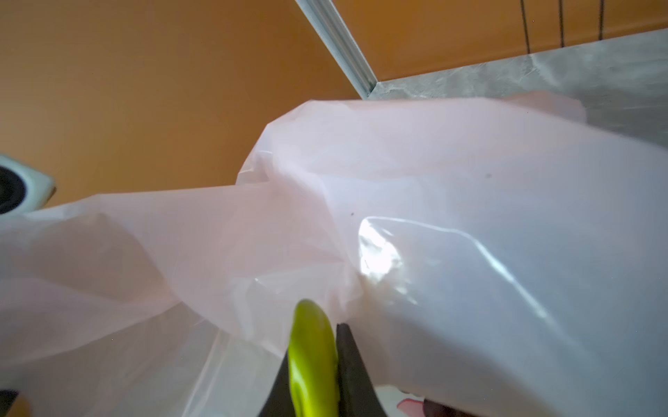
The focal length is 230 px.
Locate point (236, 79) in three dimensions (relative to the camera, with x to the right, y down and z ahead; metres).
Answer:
(-0.181, -0.231, 0.471)

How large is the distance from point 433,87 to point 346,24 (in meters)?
0.250

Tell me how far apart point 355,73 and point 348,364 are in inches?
24.79

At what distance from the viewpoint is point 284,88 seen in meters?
0.524

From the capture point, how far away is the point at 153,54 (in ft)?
1.303

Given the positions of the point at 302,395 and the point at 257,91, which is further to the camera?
the point at 257,91

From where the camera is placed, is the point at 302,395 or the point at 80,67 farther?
the point at 80,67

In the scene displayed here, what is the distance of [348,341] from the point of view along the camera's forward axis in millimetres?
81

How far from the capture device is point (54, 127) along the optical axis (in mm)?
359

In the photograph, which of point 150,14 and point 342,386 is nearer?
point 342,386

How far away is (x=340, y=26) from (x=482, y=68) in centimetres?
31.8

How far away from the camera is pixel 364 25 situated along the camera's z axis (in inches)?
19.44

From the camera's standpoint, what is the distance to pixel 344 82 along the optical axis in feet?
1.966

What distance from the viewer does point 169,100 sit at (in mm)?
424

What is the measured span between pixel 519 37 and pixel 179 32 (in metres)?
0.546

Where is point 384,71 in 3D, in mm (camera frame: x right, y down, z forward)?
(141, -296, 563)

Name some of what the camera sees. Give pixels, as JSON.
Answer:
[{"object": "bag", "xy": [451, 216]}]

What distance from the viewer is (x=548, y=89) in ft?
0.930
